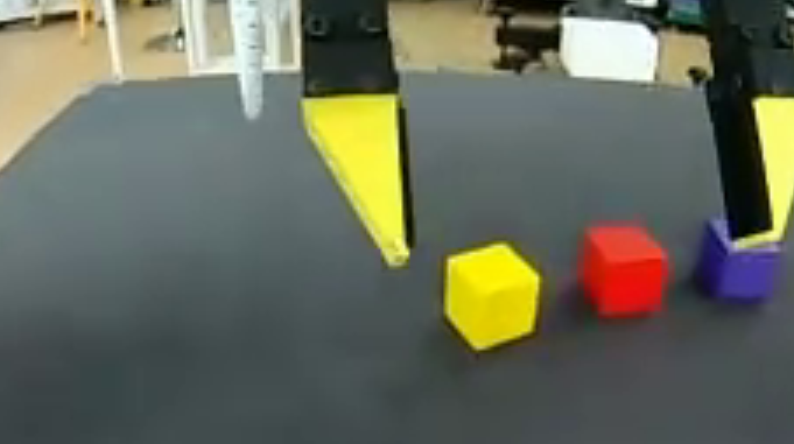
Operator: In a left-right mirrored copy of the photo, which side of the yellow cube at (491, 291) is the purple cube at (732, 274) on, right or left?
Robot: left
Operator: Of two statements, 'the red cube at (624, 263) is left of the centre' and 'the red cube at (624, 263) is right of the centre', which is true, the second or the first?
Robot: the second
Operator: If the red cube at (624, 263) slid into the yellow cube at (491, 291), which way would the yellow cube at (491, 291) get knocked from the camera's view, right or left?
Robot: left
